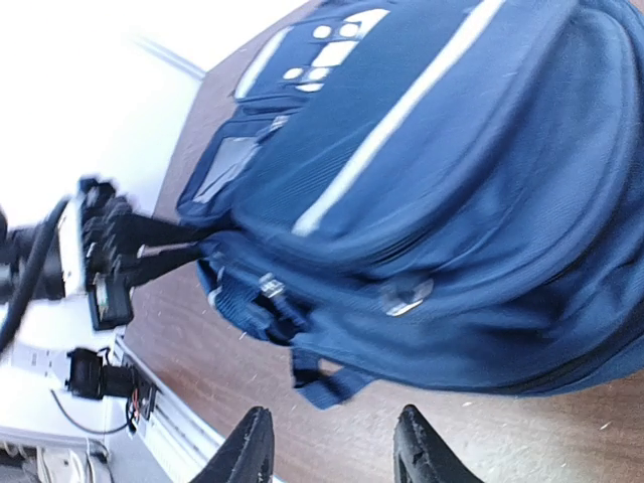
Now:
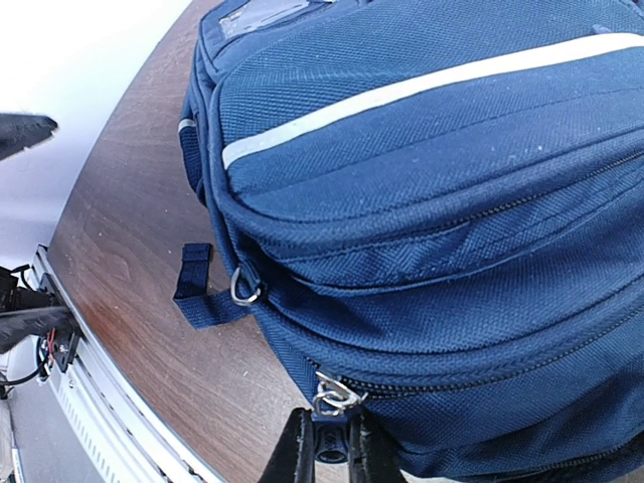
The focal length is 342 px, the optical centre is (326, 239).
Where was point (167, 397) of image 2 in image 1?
[214, 411]
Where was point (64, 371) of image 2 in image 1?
[148, 419]
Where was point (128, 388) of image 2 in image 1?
[191, 414]
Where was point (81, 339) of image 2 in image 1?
[157, 392]
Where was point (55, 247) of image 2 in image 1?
[129, 332]
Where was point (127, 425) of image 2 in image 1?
[193, 441]
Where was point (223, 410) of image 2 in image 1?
[246, 406]
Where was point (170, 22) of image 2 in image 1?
[176, 136]
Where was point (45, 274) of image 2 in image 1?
[125, 354]
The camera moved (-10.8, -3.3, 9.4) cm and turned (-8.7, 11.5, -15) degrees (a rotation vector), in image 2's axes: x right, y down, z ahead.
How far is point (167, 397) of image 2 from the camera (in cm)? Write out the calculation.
In image 1: (214, 411)
Lens distortion: too large to triangulate
Estimated depth ≈ 24.3 cm
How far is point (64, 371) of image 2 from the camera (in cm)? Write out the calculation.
In image 1: (148, 419)
Lens distortion: too large to triangulate
Estimated depth ≈ 32.0 cm
